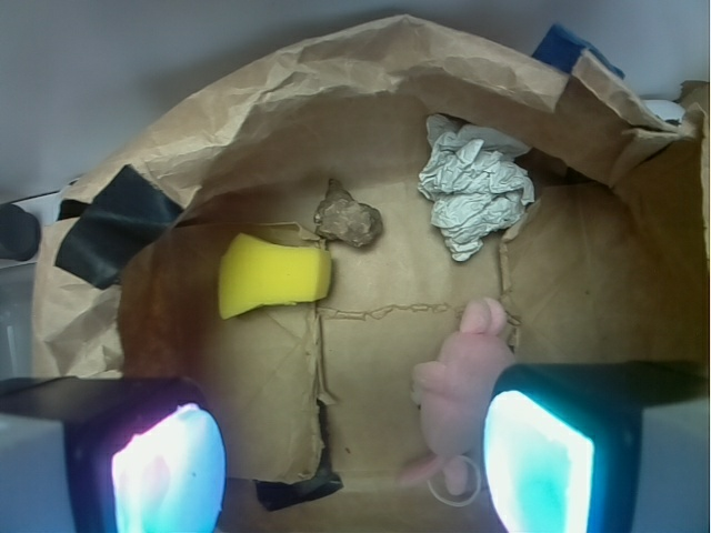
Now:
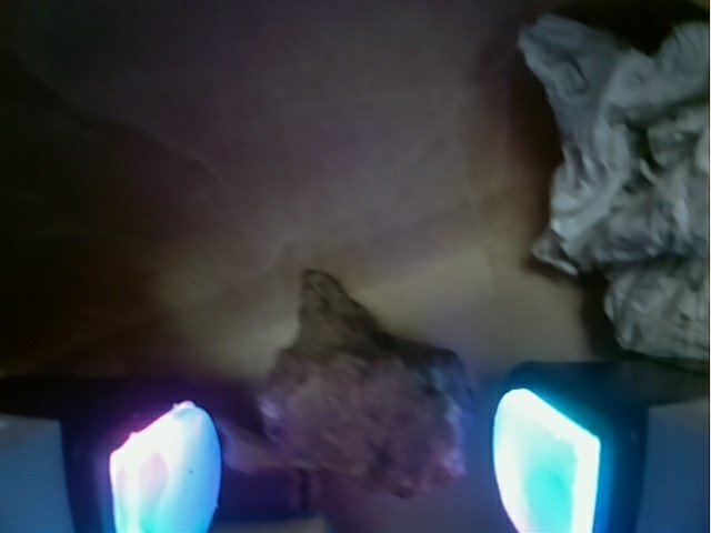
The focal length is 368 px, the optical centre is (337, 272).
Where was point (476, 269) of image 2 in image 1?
[396, 190]
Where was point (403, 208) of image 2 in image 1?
[375, 162]
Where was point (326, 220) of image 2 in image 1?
[347, 160]
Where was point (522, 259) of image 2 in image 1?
[414, 190]
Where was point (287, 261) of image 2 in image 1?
[329, 172]
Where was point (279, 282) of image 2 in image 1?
[324, 180]
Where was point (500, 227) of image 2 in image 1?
[409, 177]
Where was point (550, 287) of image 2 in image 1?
[421, 202]
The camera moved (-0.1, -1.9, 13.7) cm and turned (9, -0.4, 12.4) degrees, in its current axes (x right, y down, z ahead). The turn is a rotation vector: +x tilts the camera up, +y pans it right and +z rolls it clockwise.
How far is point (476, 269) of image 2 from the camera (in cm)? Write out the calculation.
Same point in image 1: (396, 190)
Lens distortion: small
Corrected for the turn = (396, 190) rotated by (-9, 0.4, -12.4) degrees = (385, 238)
Parallax in x = 385 - 476 = -91 px
Pixels from centre = 385 - 337 = 48 px
Depth = (focal length · move right - pixels from centre · move ahead) / parallax = (368 · (-0.1) - 48 · 13.7) / (-91) = (-36.8 - 657.6) / (-91) = -694.4 / (-91) = 7.6 cm
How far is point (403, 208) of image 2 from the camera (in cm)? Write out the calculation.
Same point in image 1: (375, 162)
Lens distortion: small
Corrected for the turn = (375, 162) rotated by (-9, 0.4, -12.4) degrees = (359, 217)
Parallax in x = 359 - 403 = -44 px
Pixels from centre = 359 - 337 = 22 px
Depth = (focal length · move right - pixels from centre · move ahead) / parallax = (368 · (-0.1) - 22 · 13.7) / (-44) = (-36.8 - 301.4) / (-44) = -338.2 / (-44) = 7.7 cm
